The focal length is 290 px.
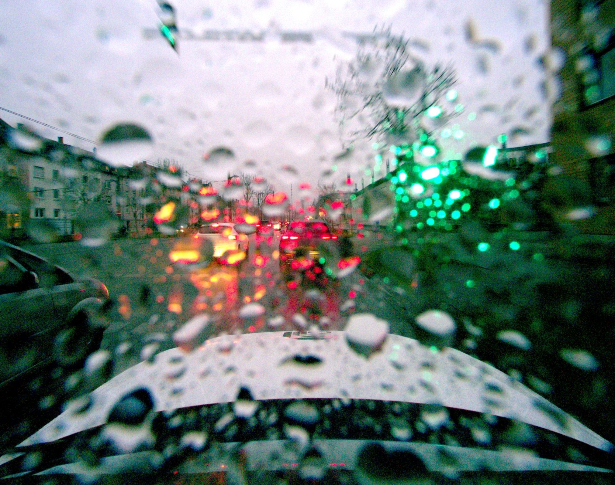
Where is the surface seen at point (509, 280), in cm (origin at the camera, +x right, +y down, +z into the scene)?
(420, 76, 629)

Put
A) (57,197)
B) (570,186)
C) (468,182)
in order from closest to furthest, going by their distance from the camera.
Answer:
(570,186)
(468,182)
(57,197)

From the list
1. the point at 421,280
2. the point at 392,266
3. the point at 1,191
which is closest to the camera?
the point at 421,280

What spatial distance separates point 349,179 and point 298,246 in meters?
18.1

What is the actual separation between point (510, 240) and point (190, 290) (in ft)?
46.7

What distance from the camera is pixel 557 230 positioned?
11.5 m

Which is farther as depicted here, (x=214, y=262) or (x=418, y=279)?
(x=214, y=262)

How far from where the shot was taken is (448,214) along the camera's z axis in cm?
2926

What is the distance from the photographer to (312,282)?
8.32 metres

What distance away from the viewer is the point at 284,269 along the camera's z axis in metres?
8.25

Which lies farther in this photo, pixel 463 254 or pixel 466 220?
pixel 466 220

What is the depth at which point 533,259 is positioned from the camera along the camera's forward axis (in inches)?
332

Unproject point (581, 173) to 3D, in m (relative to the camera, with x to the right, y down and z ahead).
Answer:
(9.57, -2.40, 10.28)

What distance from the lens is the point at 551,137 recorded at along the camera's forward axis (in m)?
11.2

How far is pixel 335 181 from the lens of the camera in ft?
134

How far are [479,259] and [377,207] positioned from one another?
32495mm

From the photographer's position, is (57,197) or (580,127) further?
(57,197)

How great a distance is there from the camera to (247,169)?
40.6 m

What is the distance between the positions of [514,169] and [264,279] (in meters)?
31.0

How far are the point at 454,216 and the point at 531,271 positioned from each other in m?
24.3

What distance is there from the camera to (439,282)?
6664 millimetres

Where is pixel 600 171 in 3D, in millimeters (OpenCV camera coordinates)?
(9900, -2380, 9965)

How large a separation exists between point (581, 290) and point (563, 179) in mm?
8176
